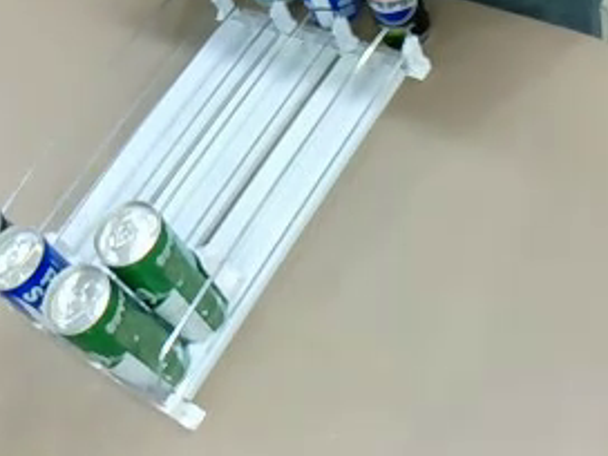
The z-distance from the camera to the spot at pixel (450, 405) is 558 mm.
Looking through the camera, the spot at pixel (336, 121) is about 708 mm away.
From where the picture was taken, the spot at pixel (365, 425) is about 569 mm away.
Of the pair the spot at pixel (305, 432) and the spot at pixel (247, 86), the one farther out is the spot at pixel (247, 86).
In the real scene, the spot at pixel (365, 425) and the spot at pixel (137, 173) are separated by 329 mm, point to point.
